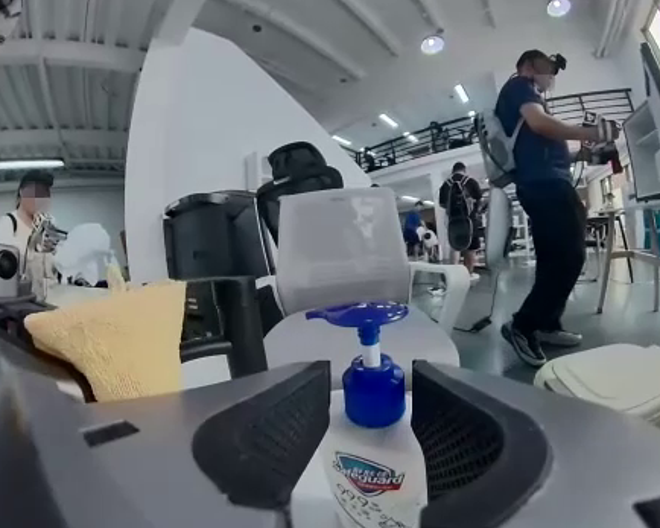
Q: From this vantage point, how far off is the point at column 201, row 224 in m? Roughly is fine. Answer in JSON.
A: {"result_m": 1.2}
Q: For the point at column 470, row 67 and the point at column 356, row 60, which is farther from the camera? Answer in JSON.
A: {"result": "point at column 356, row 60"}
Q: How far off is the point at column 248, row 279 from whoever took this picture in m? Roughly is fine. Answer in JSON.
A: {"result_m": 0.2}
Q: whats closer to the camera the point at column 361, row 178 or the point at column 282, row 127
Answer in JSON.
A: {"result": "point at column 282, row 127"}
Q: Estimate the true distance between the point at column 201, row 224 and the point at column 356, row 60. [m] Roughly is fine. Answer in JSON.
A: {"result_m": 6.6}
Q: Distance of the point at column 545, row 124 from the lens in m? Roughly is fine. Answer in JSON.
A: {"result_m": 0.6}
